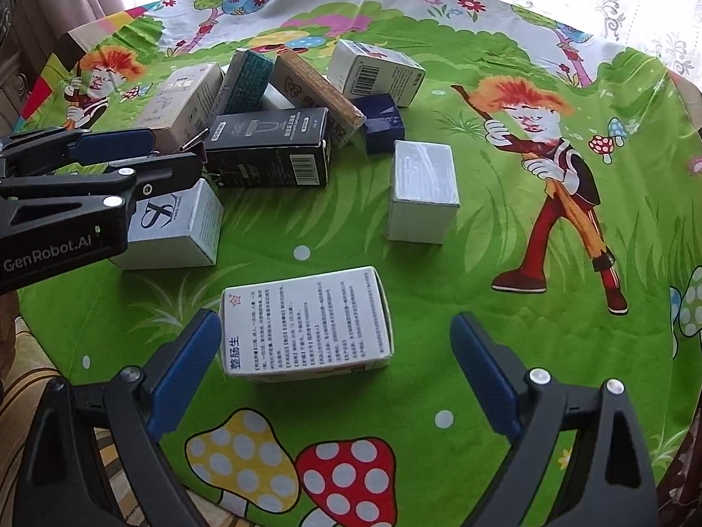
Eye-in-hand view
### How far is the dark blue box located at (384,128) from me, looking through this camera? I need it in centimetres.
about 20.0 centimetres

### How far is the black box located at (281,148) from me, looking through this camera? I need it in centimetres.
about 17.3 centimetres

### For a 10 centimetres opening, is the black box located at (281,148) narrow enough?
yes

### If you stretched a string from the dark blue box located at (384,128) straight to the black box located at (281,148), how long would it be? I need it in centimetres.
about 7.5 centimetres

